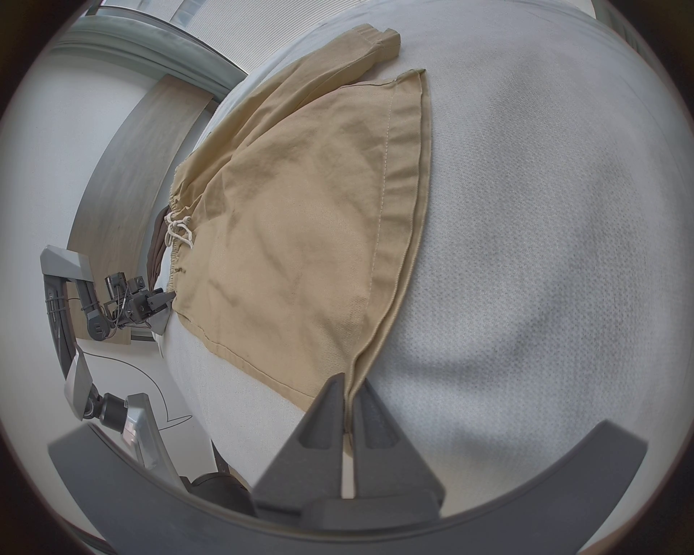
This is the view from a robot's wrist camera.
> Find the depth of the point at [471, 354].
2.4 inches
> What is the direct line distance between the point at [252, 312] and the point at [471, 354]?
5.6 inches
> Please tell me whether the point at [357, 240] or the point at [283, 188] is farther from the camera.
The point at [283, 188]
> What depth would a depth sensor at the camera report for the point at [444, 390]?
2.5 inches
> What depth does the camera see the point at [260, 352] at?
4.9 inches
> Say which is more distant from the camera: the point at [252, 312] or the point at [454, 366].
The point at [252, 312]
> how far is it the point at [283, 188] to the point at [444, 390]
6.4 inches
> How far is the point at [454, 366] located from the point at [357, 240]?
2.9 inches
